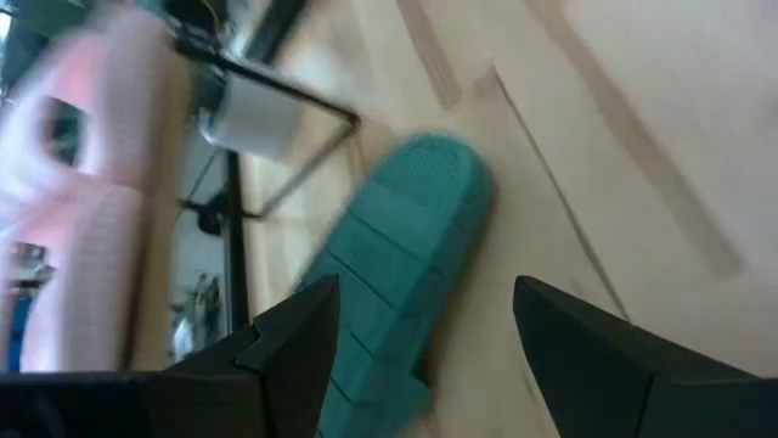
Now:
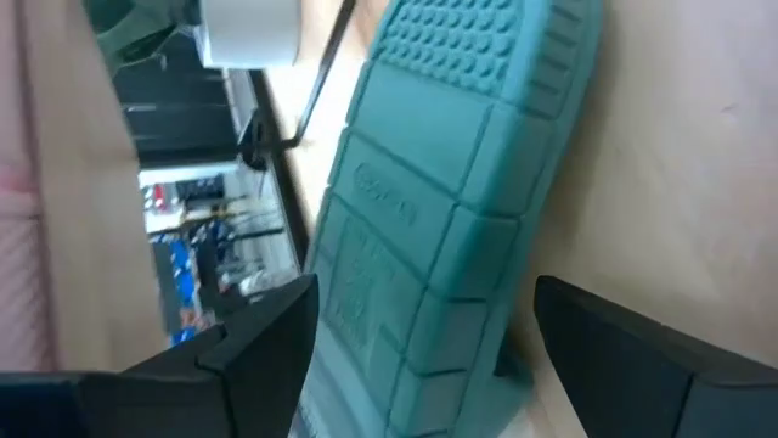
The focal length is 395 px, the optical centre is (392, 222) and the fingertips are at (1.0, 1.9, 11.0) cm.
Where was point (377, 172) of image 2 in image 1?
[365, 241]
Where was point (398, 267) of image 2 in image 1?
[371, 295]
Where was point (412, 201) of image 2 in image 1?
[387, 258]
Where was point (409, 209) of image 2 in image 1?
[383, 263]
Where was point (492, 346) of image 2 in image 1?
[414, 350]
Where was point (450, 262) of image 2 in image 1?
[406, 291]
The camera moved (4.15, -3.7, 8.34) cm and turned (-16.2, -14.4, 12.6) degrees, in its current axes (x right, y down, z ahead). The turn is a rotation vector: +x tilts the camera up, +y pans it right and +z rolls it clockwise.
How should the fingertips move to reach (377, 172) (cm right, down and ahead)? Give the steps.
In image 1: (365, 241)
Lens distortion: small
With the camera's turn undone = (365, 241) rotated by (16.2, 14.4, -12.6) degrees = (458, 122)
Shift in x = 458 − 377 = 81 px
Pixels from centre = 458 − 392 = 66 px
Depth = (focal length × move right − pixels from centre × move ahead) ÷ shift = (395 × 4.15 − 66 × 8.34) ÷ 81 = (1639.25 − 550.44) ÷ 81 = 1088.81 ÷ 81 = 13.4 cm
Right of the camera = (x − centre x) × depth ÷ focal length = (377 − 392) × 13.4 ÷ 395 = -0.5 cm
Down from the camera = (y − centre y) × depth ÷ focal length = (172 − 222) × 13.4 ÷ 395 = -1.7 cm
From the fingertips = (right, down, depth) − fingertips = (-0.5, -1.7, 13.4) − (1.0, 1.9, 11.0) = (-1.5, -3.6, 2.4) cm
Between the fingers? no
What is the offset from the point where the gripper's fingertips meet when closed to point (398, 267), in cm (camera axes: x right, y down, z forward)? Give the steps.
In image 1: (371, 295)
Lens distortion: small
With the camera's turn undone = (371, 295) rotated by (16.2, 14.4, -12.6) degrees = (475, 175)
Shift in y = 175 − 267 = -92 px
Pixels from centre = 175 − 222 = -47 px
Depth = (focal length × move down − pixels from centre × move ahead) ÷ shift = (395 × (-3.7) − (-47) × 8.34) ÷ (-92) = (-1461.5 − (-391.98)) ÷ (-92) = -1069.52 ÷ (-92) = 11.6 cm
Right of the camera = (x − centre x) × depth ÷ focal length = (398 − 392) × 11.6 ÷ 395 = 0.2 cm
Down from the camera = (y − centre y) × depth ÷ focal length = (267 − 222) × 11.6 ÷ 395 = 1.3 cm
From the fingertips = (right, down, depth) − fingertips = (0.2, 1.3, 11.6) − (1.0, 1.9, 11.0) = (-0.8, -0.6, 0.6) cm
Between the fingers? maybe
